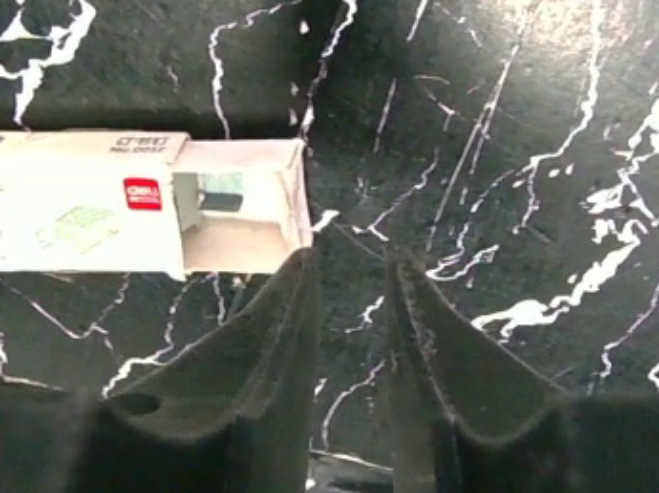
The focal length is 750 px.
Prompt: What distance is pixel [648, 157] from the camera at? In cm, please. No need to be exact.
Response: 17

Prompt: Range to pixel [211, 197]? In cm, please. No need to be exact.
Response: 19

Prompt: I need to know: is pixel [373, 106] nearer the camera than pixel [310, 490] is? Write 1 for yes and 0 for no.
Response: 1

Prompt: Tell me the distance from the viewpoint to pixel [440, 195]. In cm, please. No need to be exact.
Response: 18

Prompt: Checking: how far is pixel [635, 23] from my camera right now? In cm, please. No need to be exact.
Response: 15

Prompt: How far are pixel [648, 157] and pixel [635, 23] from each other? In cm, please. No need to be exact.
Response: 4

